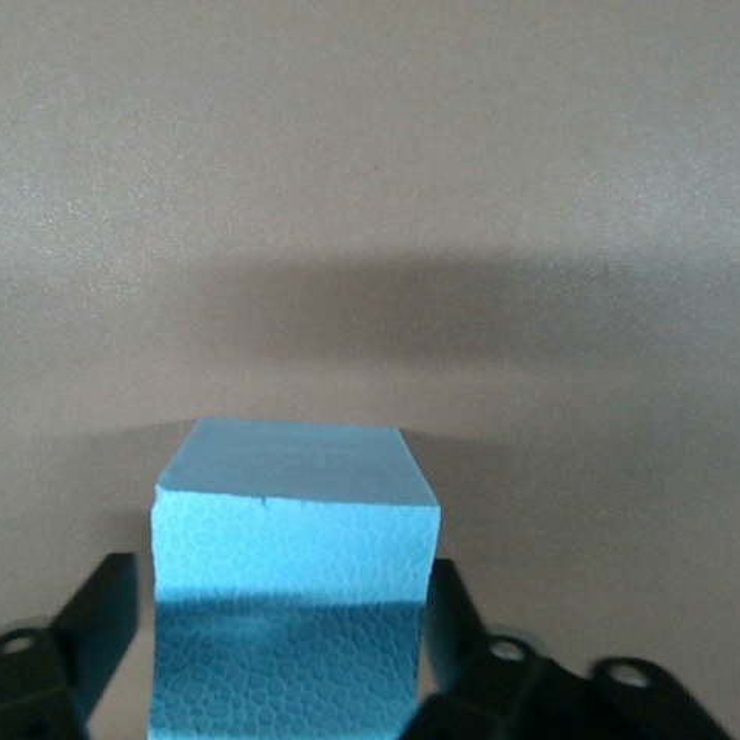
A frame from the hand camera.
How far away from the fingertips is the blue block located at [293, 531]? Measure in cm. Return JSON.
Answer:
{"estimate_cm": 5.5}
